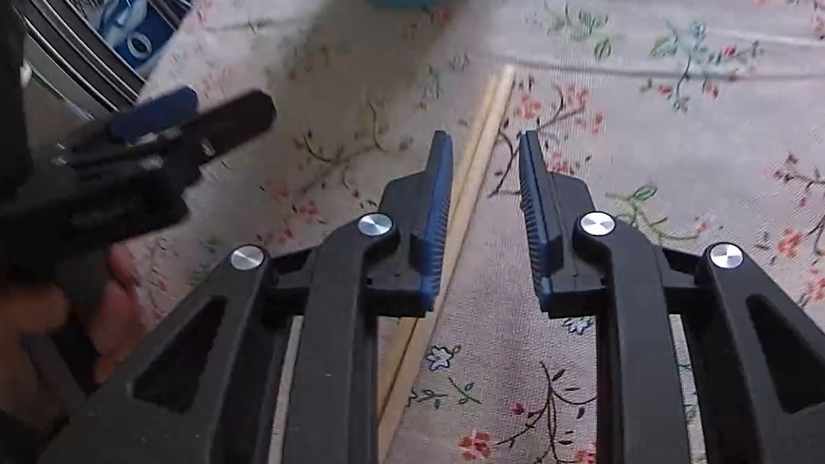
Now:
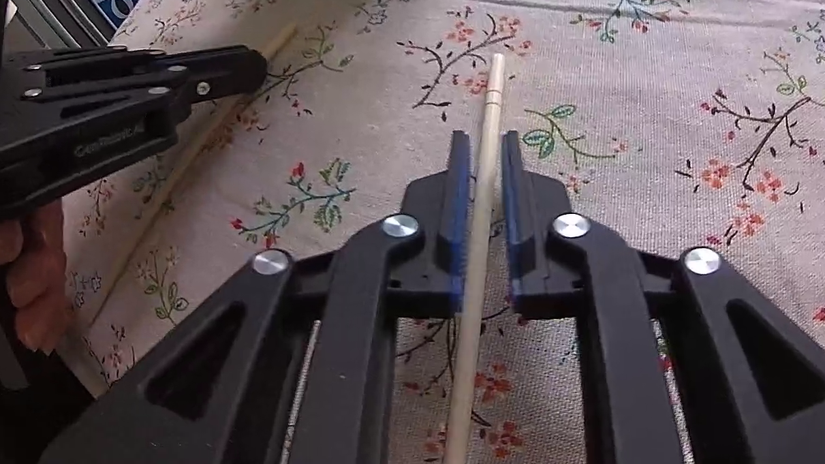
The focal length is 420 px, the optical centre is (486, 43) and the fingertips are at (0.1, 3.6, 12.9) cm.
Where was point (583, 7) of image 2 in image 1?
[651, 70]
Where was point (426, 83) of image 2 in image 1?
[498, 169]
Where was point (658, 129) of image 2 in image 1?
[737, 204]
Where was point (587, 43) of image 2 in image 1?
[660, 114]
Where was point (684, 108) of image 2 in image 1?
[760, 178]
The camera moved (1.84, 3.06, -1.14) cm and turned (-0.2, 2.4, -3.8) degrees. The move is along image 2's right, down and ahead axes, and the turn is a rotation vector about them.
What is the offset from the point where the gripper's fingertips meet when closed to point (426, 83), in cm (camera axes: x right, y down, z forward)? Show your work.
In image 1: (498, 169)
Lens distortion: small
With the camera's turn undone = (498, 169) rotated by (0.2, -2.4, 3.8) degrees = (472, 167)
Shift in y = 167 − 83 = 84 px
Pixels from centre = 167 − 43 = 124 px
Depth = (focal length × move down − pixels from centre × move ahead) / shift = (420 × 3.06 − 124 × (-1.14)) / 84 = (1285.2 − (-141.36)) / 84 = 1426.56 / 84 = 17.0 cm
Right of the camera = (x − centre x) × depth / focal length = (426 − 486) × 17.0 / 420 = -2.4 cm
Down from the camera = (y − centre y) × depth / focal length = (83 − 43) × 17.0 / 420 = 1.6 cm
From the fingertips = (right, down, depth) − fingertips = (-2.4, 1.6, 17.0) − (0.1, 3.6, 12.9) = (-2.5, -2.0, 4.1) cm
If I closed now, would that point be between the fingertips? no
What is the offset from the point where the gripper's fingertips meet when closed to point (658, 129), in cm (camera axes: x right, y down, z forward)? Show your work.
In image 1: (737, 204)
Lens distortion: too large to triangulate
Estimated depth ≈ 13.3 cm
Right of the camera ≈ 5.9 cm
Down from the camera ≈ 2.9 cm
From the fingertips = (right, down, depth) − fingertips = (5.9, 2.9, 13.3) − (0.1, 3.6, 12.9) = (5.8, -0.7, 0.4) cm
If I closed now, would that point be between the fingertips? no
